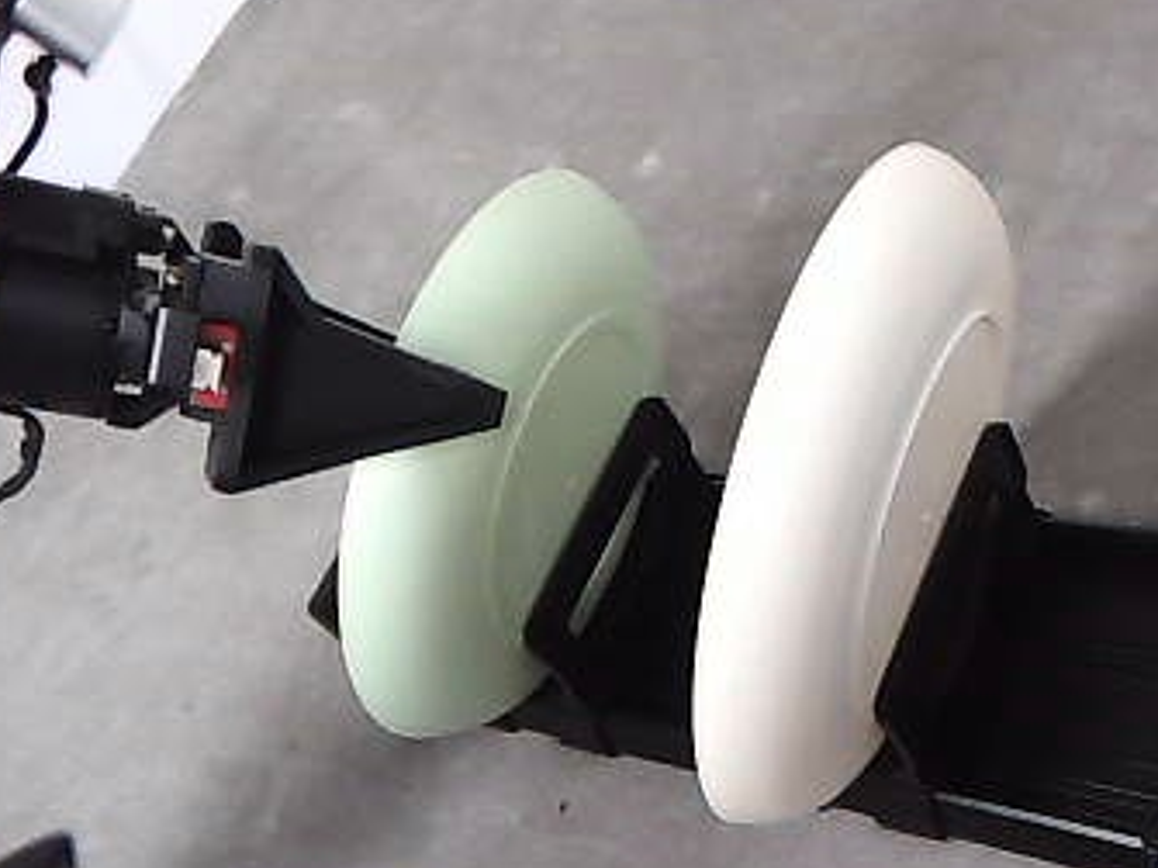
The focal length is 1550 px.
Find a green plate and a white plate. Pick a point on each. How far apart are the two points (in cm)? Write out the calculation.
Green plate: at (534, 299), depth: about 46.4 cm
White plate: at (879, 392), depth: about 36.7 cm
Offset in the image plane: about 9.7 cm
Depth offset = 46.4 - 36.7 = 9.7 cm
Total distance = sqrt(offset in the image plane^2 + depth offset^2) = sqrt(9.7^2 + 9.7^2) = 13.7 cm
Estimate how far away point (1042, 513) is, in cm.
52.4
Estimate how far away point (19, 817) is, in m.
0.716
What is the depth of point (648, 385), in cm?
55.6
